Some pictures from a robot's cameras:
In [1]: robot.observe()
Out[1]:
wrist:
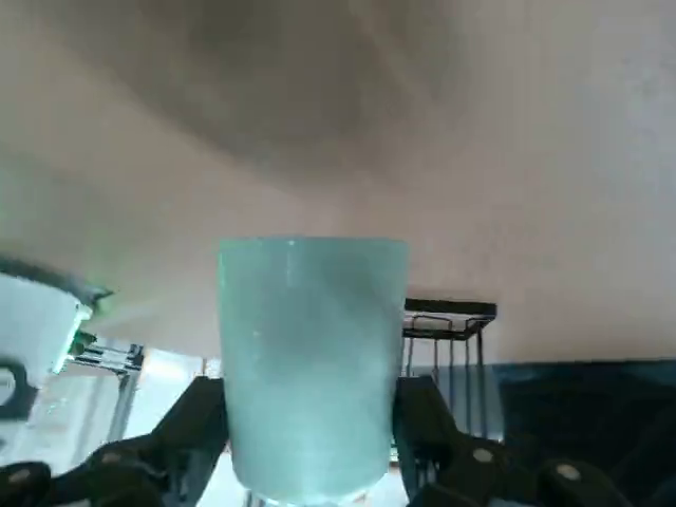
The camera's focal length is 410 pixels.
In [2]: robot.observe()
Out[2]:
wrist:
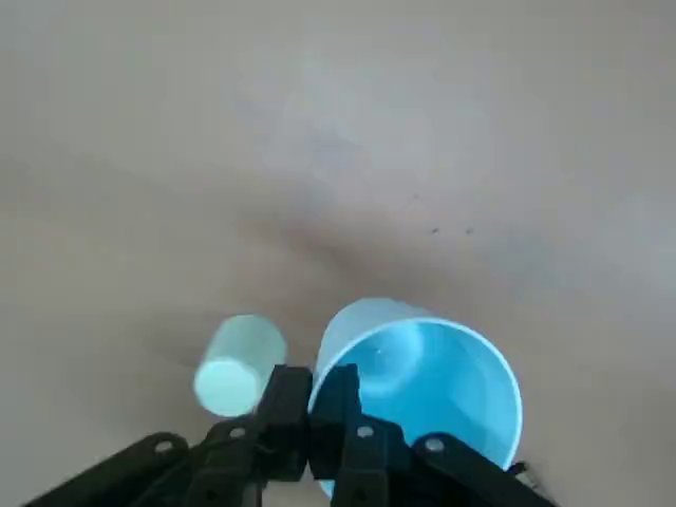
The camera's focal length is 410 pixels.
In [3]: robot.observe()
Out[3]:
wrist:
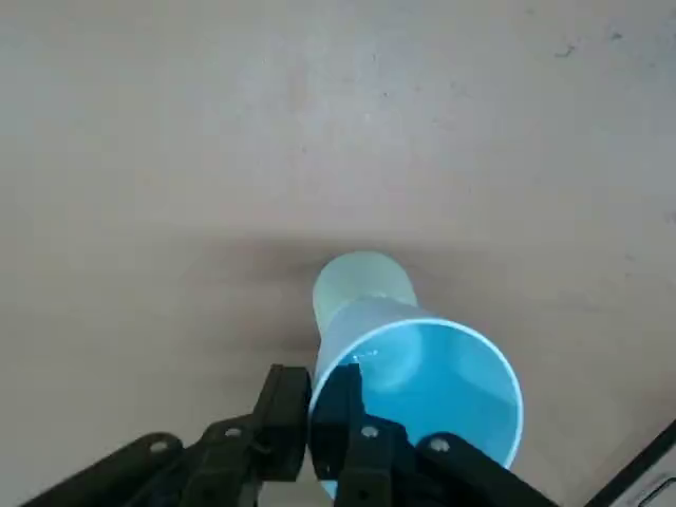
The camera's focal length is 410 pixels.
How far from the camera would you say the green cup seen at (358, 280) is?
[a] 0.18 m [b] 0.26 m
b
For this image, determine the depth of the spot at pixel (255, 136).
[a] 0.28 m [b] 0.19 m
a
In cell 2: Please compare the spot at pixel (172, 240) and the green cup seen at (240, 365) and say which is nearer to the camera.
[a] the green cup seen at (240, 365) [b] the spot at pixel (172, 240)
a
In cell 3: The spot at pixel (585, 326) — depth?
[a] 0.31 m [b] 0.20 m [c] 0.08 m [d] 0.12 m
a
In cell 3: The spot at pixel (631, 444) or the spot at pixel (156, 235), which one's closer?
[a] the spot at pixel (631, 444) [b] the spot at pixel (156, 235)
b
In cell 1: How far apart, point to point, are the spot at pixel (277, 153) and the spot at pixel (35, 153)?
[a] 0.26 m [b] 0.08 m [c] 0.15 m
c
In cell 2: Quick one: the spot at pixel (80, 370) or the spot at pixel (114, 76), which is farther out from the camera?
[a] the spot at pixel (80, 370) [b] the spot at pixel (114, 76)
a
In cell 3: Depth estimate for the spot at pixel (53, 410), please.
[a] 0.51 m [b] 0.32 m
b
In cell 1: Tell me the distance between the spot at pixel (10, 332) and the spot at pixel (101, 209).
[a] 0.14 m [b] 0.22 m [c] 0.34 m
b
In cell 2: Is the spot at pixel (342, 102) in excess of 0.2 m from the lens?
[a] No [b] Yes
b
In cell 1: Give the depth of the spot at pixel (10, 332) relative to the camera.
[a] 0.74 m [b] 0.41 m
b
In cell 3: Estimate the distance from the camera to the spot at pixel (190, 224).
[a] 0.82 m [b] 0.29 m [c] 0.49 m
b
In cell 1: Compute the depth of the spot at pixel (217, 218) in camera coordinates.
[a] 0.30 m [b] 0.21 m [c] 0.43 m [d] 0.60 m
a
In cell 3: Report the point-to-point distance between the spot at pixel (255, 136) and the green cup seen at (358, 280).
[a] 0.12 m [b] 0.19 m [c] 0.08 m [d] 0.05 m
a
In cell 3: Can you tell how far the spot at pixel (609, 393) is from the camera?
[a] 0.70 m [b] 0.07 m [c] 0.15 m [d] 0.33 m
d
